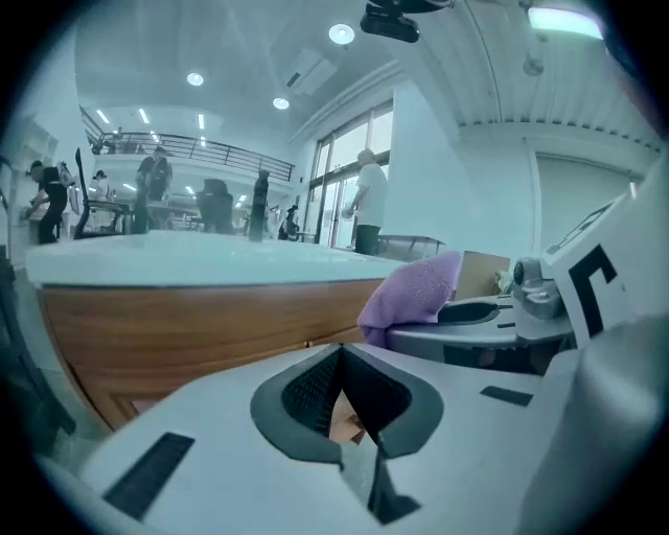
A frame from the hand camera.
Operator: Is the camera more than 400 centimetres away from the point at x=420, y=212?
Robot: no
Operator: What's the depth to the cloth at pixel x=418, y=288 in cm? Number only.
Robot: 11
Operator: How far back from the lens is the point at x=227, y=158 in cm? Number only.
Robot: 387
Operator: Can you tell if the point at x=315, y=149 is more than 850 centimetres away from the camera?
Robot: no
